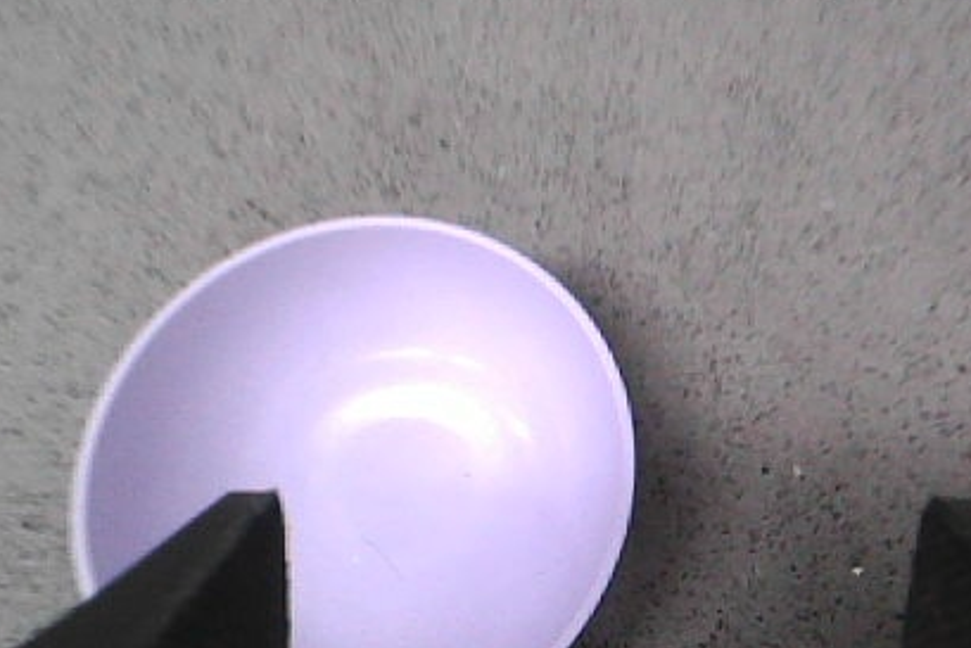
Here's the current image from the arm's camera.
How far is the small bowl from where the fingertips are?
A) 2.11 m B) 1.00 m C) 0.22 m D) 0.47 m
C)
